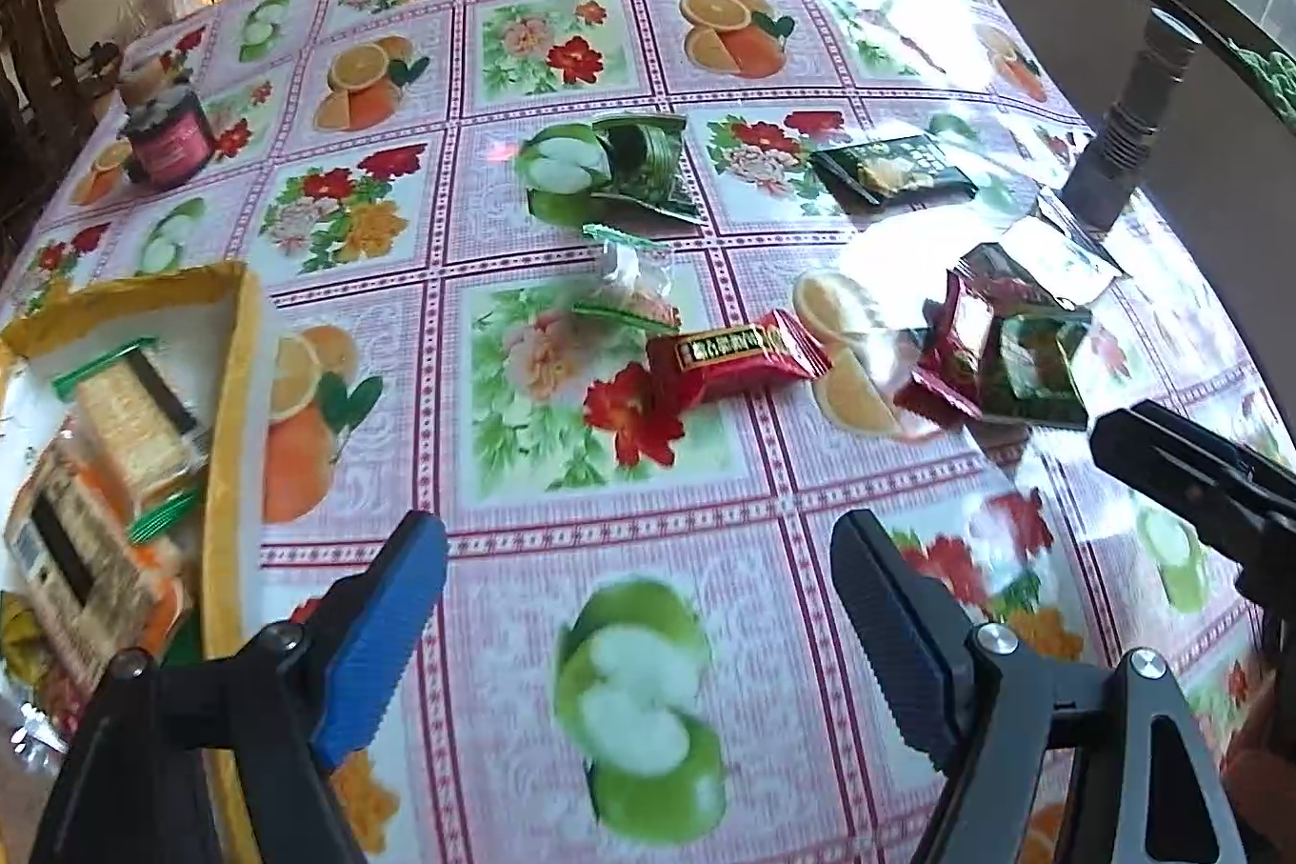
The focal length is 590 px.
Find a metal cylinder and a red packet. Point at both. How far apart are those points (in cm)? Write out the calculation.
Metal cylinder: at (1099, 188), depth ≈ 27.5 cm
Red packet: at (713, 364), depth ≈ 20.4 cm
Difference across the image ≈ 29.3 cm
Depth difference = 27.5 - 20.4 = 7.1 cm
Straight-line distance = √(difference across the image² + depth difference²) = √(29.3² + 7.1²) = 30.1 cm
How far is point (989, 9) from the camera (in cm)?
39.1
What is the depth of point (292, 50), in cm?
34.6
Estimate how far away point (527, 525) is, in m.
0.188
